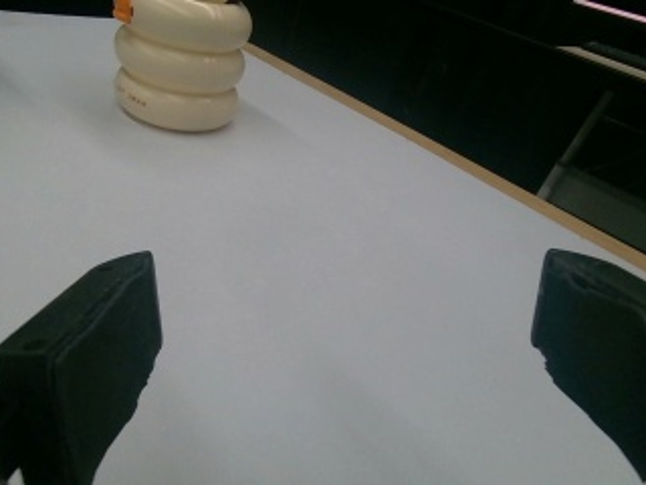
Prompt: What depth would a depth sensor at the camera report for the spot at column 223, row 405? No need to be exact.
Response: 0.2 m

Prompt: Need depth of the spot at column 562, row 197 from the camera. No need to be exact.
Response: 1.6 m

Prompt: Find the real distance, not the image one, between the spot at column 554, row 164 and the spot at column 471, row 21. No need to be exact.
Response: 0.7 m

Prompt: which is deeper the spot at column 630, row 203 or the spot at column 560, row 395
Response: the spot at column 630, row 203

